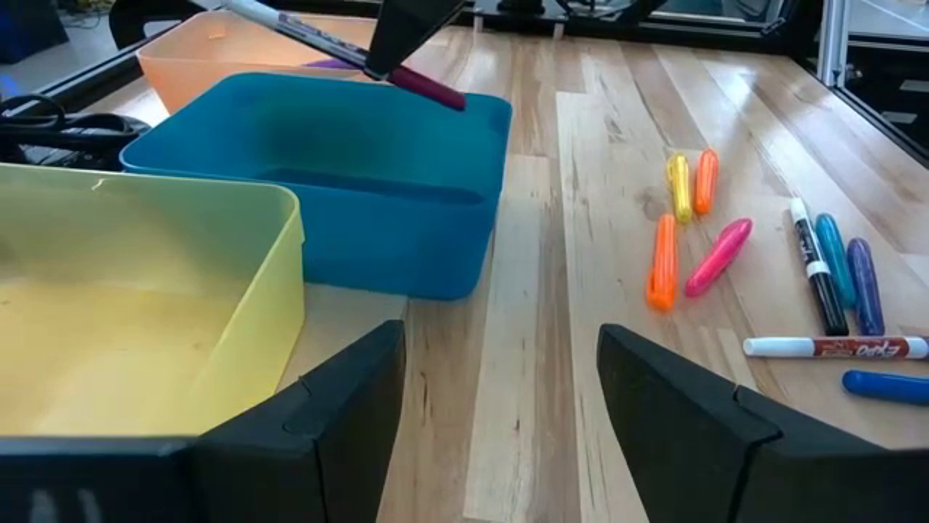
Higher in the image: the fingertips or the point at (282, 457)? the fingertips
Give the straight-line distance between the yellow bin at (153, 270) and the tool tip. 223 mm
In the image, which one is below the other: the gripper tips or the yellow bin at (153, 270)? the gripper tips
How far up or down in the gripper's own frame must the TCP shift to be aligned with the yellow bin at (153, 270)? down by 31 mm
